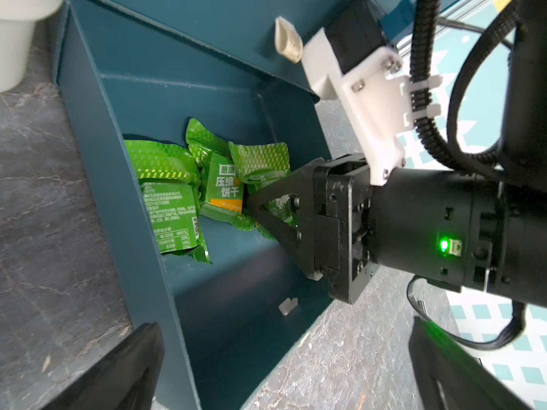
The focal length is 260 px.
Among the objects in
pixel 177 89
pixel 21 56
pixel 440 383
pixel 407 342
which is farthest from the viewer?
pixel 407 342

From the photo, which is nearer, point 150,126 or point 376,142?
point 376,142

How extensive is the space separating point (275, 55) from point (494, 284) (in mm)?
161

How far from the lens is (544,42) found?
7.3cm

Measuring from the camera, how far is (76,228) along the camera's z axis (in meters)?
0.151

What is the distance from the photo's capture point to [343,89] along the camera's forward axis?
138 mm

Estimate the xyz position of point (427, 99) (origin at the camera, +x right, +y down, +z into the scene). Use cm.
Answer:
(7.2, -4.6, 11.6)

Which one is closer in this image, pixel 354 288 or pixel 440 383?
pixel 440 383

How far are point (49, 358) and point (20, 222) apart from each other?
64 mm

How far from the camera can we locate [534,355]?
20.64 inches

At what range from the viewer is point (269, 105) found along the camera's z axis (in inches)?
11.11

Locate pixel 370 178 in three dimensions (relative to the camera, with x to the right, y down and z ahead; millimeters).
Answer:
(55, -14, 144)

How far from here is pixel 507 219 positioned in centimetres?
10.3

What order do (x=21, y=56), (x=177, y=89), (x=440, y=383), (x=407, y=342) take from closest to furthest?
(x=440, y=383) → (x=21, y=56) → (x=177, y=89) → (x=407, y=342)

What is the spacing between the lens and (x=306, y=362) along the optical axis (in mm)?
241

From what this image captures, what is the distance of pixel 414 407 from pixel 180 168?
41.1 centimetres

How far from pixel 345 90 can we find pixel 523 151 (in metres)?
0.082

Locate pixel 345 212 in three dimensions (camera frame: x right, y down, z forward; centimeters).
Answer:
(3.8, 0.3, 13.2)

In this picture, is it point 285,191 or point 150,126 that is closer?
point 285,191

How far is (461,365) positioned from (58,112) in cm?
22.3

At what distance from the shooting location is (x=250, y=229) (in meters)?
0.220

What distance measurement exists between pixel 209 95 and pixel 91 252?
0.155 meters

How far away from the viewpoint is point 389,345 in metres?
0.347
